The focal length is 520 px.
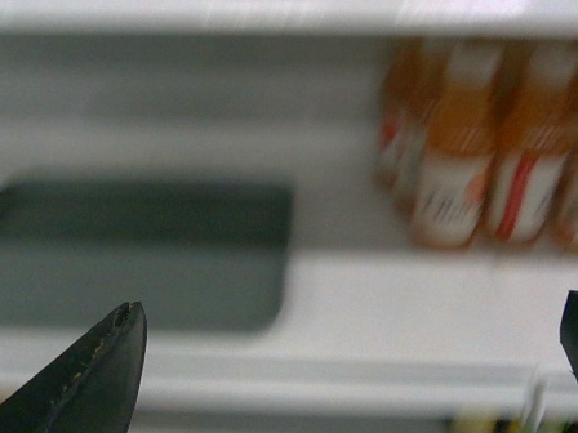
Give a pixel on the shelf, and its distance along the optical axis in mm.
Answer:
[396,313], 441 mm

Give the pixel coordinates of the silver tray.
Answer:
(115,254)

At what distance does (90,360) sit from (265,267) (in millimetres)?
406

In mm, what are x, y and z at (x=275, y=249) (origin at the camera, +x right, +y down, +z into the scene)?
(-12, 32, 509)

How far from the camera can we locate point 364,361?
40.1cm

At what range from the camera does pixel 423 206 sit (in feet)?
1.617

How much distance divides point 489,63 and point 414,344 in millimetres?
240

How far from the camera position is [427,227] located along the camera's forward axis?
501mm

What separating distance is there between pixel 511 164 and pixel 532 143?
2.6 cm

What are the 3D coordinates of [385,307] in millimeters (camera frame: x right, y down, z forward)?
(83, 78, 447)

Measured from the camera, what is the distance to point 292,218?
0.560m

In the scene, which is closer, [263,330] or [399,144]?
[263,330]

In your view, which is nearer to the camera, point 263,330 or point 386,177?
point 263,330

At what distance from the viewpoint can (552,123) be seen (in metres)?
0.456

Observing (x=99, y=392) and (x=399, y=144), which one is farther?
(x=399, y=144)

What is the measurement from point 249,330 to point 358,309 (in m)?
0.093

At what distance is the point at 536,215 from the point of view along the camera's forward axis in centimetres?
50.2

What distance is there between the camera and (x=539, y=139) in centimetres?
45.8

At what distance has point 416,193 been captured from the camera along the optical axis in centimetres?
49.8
